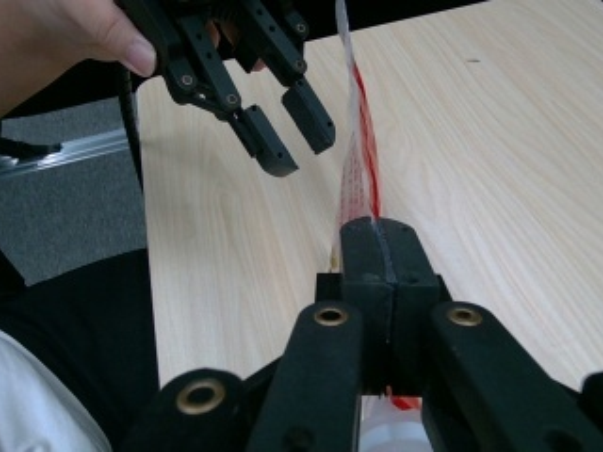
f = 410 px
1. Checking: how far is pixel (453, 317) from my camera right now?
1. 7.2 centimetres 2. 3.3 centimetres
1.
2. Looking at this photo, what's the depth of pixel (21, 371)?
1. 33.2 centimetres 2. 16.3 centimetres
1.
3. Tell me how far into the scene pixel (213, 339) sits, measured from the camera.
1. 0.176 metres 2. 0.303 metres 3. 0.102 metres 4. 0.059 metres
2.
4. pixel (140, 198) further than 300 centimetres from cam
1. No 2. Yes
1.
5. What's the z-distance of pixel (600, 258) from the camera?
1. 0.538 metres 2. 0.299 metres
2.
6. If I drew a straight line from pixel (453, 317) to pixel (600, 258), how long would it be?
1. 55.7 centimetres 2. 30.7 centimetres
2.
